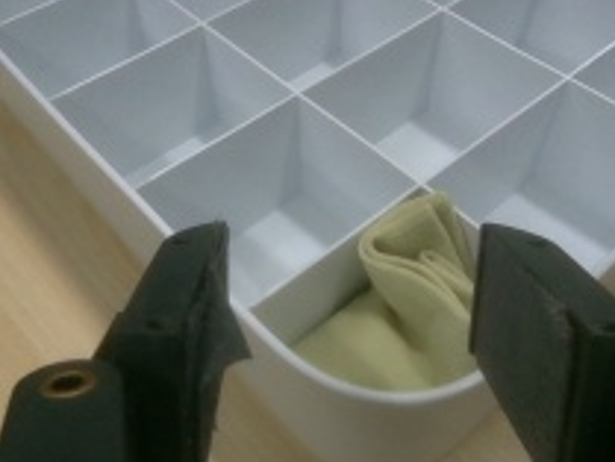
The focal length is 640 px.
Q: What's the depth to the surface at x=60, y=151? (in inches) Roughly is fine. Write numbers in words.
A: Ten inches
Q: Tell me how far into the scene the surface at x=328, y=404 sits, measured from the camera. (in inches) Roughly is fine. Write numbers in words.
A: Six inches
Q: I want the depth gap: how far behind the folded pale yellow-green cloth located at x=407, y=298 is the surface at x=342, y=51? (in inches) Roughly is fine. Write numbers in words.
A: Five inches
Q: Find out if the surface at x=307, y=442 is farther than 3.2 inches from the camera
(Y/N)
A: Y
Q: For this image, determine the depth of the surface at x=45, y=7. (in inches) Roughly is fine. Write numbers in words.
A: Eleven inches
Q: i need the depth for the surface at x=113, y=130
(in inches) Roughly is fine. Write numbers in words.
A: Ten inches
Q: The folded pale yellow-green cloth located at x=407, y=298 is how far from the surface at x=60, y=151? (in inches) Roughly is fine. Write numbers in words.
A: Six inches
